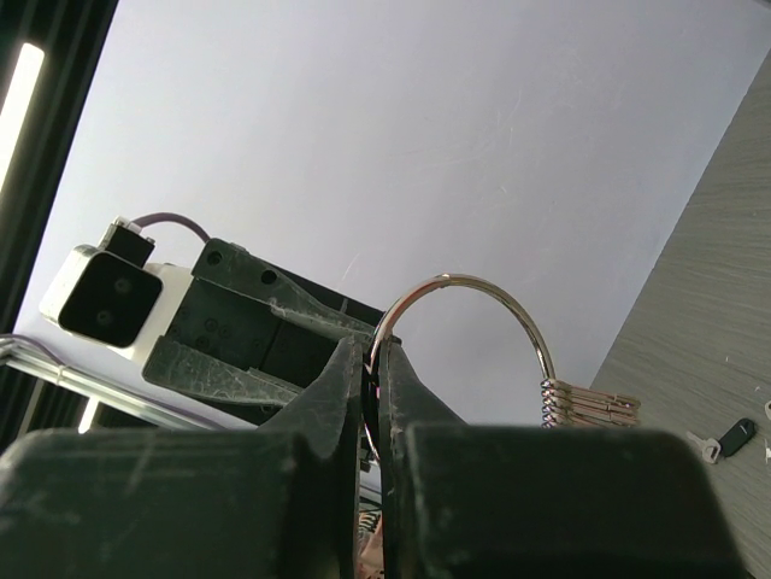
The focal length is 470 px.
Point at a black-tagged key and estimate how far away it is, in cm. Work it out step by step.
Pixel: (740, 434)
Edges: (722, 452), (753, 421)
Span in the image = √((753 - 722)² + (452 - 421)²) = 44 px
True span ≈ 4.3 cm
Depth = focal length · true span / span in the image = 470 · 4.3 / 44 = 45.9 cm
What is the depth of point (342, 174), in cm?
77.2
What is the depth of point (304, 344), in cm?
24.0
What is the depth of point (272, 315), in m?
0.24
